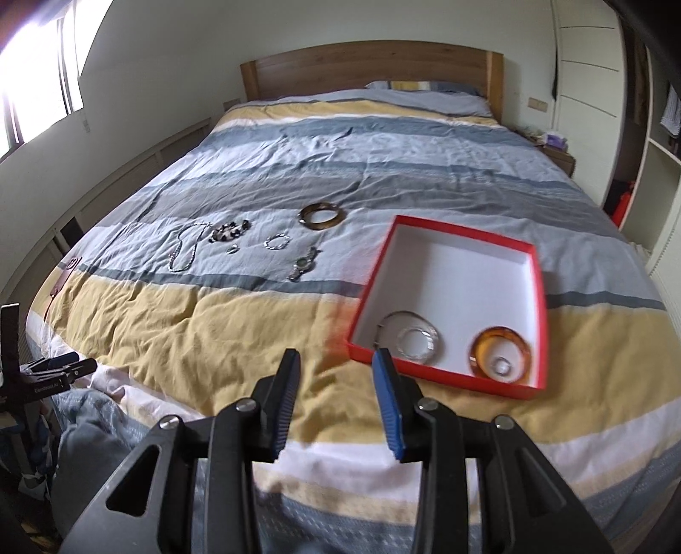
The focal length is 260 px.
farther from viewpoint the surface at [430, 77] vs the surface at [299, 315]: The surface at [430, 77].
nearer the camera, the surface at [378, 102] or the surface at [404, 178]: The surface at [404, 178].
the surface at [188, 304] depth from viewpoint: 13.1 inches.
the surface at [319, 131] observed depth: 36.3 inches.
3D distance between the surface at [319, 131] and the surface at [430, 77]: 41.1 inches.
